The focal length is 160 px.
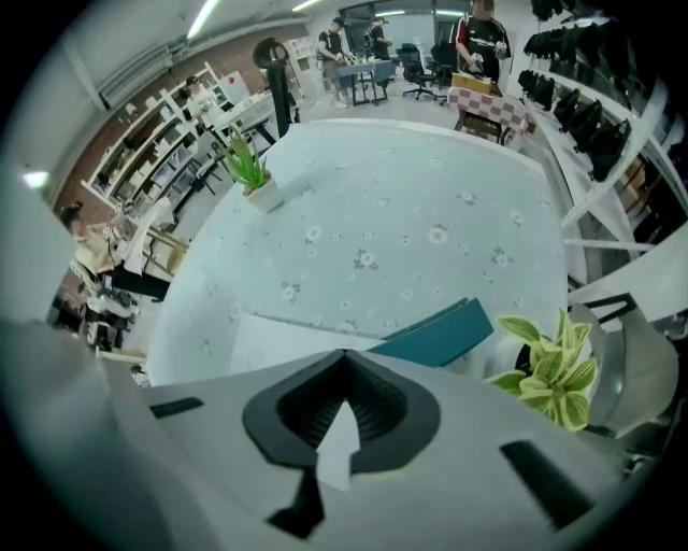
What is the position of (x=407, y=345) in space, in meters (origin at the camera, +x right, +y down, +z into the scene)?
(0.041, 0.050, 0.098)

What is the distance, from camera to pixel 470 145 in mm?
216

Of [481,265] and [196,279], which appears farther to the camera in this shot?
[196,279]

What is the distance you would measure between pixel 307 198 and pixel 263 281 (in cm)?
14.0

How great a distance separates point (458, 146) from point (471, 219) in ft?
0.591

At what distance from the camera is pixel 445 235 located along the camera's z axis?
167 mm

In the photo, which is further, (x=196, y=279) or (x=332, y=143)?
(x=332, y=143)

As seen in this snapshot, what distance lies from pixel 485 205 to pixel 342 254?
20.4 cm

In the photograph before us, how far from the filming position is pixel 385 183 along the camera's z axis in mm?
214

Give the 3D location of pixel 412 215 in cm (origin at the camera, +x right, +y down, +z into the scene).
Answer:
(8.1, -6.7, 18.5)

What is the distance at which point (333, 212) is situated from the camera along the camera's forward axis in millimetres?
213

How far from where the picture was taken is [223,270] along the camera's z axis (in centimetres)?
22.4

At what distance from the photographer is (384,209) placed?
19.7 cm

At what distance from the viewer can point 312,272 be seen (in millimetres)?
185

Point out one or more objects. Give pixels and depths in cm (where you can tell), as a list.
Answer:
- small potted plant [251, 172]: 18.3 cm
- leafy plant [548, 367]
- teal stapler [442, 335]: 9.6 cm

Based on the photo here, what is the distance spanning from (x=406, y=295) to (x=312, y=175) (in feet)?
0.808

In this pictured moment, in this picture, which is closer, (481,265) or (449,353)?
(449,353)

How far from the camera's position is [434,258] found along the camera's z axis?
0.160 metres
